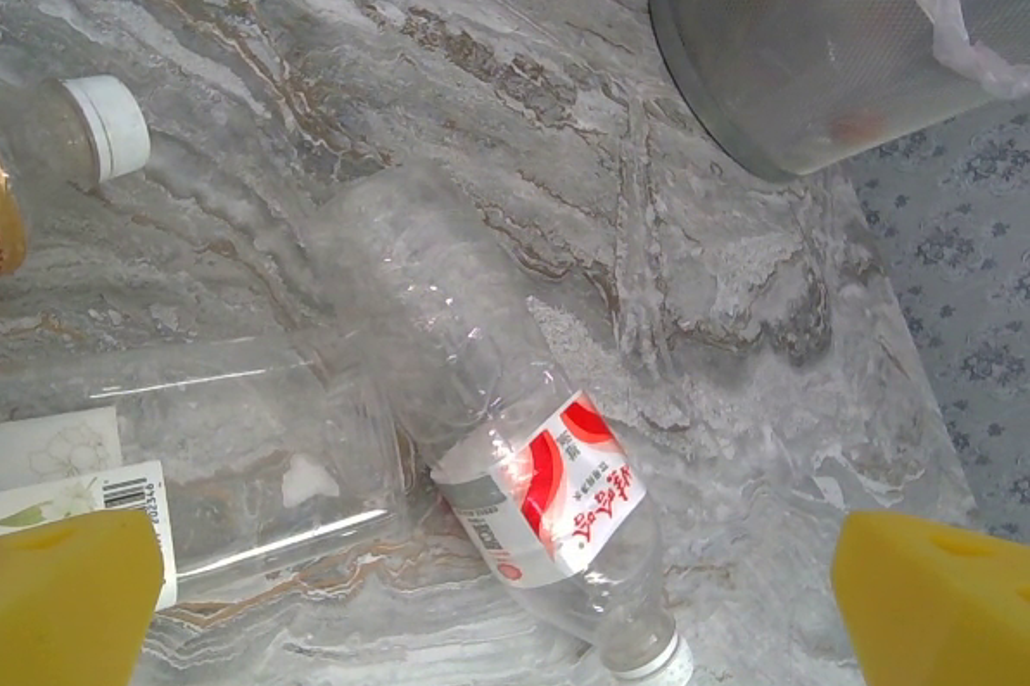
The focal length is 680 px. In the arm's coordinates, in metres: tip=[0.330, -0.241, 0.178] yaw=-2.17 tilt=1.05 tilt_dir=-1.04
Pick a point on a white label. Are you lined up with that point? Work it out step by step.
White label: pixel (142, 522)
Going straight down, the gripper lands at: (188, 590)
Gap right in the image ≈ -0.041 m
Gap up in the image ≈ 0.003 m
Image right, in the arm's axes = (cos(yaw), sin(yaw)) = (cos(-2.17), sin(-2.17)) = (-0.564, -0.826)
Image up, in the arm's axes = (-sin(yaw), cos(yaw)) = (0.826, -0.564)
Move = gap right × image right + gap up × image up = -0.041 × (-0.564, -0.826) + 0.003 × (0.826, -0.564) = (0.026, 0.032) m
Goal = tip + move = (0.330, -0.241) + (0.026, 0.032) = (0.356, -0.209) m
Length of the move = √(0.026² + 0.032²) = 0.041 m
Lined up (within 0.02 m)? 0.041 ≥ 0.02, so no
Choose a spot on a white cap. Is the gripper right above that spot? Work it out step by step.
White cap: pixel (111, 128)
Going straight down, the gripper lands at: (188, 590)
Gap right in the image ≈ -0.057 m
Gap up in the image ≈ 0.119 m
Image right, in the arm's axes = (cos(yaw), sin(yaw)) = (cos(-2.17), sin(-2.17)) = (-0.564, -0.826)
Image up, in the arm's axes = (-sin(yaw), cos(yaw)) = (0.826, -0.564)
Move = gap right × image right + gap up × image up = -0.057 × (-0.564, -0.826) + 0.119 × (0.826, -0.564) = (0.130, -0.020) m
Goal = tip + move = (0.330, -0.241) + (0.130, -0.020) = (0.460, -0.261) m
Length of the move = √(0.130² + (-0.020)²) = 0.132 m
Lined up (within 0.02 m)? 0.132 ≥ 0.02, so no
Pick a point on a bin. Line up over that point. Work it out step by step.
Bin: pixel (823, 35)
Going straight down, the gripper lands at: (188, 590)
Gap right in the image ≈ 0.281 m
Gap up in the image ≈ 0.315 m
Image right, in the arm's axes = (cos(yaw), sin(yaw)) = (cos(-2.17), sin(-2.17)) = (-0.564, -0.826)
Image up, in the arm's axes = (-sin(yaw), cos(yaw)) = (0.826, -0.564)
Move = gap right × image right + gap up × image up = 0.281 × (-0.564, -0.826) + 0.315 × (0.826, -0.564) = (0.102, -0.410) m
Goal = tip + move = (0.330, -0.241) + (0.102, -0.410) = (0.432, -0.651) m
Length of the move = √(0.102² + (-0.410)²) = 0.422 m
Lined up to begin with (within 0.02 m)? 0.422 ≥ 0.02, so no
